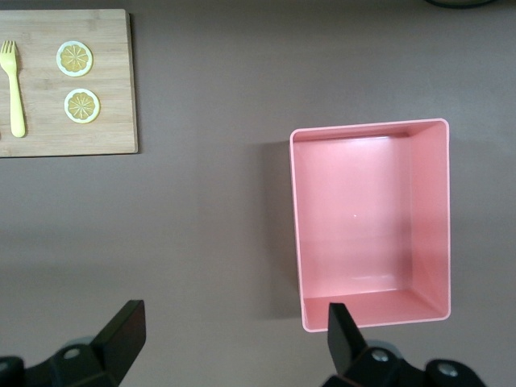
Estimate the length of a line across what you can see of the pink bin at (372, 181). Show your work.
Actual span ≈ 25.2 cm
Opposite edges: (296, 230), (449, 220)
Span in pixels = √((449 − 296)² + (230 − 220)²) = 153 px
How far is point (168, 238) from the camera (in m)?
0.578
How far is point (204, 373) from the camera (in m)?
0.607
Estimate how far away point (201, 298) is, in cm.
59.1
